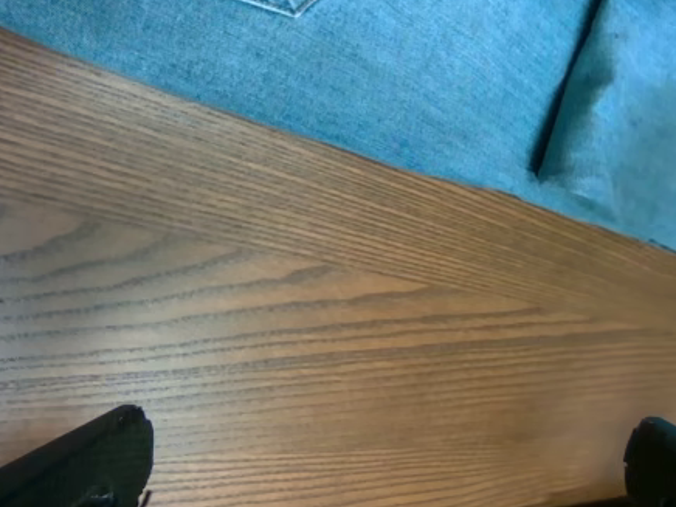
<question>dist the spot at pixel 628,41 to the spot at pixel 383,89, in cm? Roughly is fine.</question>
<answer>~15 centimetres</answer>
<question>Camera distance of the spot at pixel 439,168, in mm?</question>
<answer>~275 millimetres</answer>
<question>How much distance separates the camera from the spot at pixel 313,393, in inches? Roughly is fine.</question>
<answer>~12 inches</answer>
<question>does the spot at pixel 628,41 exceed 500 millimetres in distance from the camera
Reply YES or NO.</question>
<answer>NO</answer>
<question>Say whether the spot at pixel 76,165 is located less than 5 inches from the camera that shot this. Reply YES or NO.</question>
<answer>NO</answer>
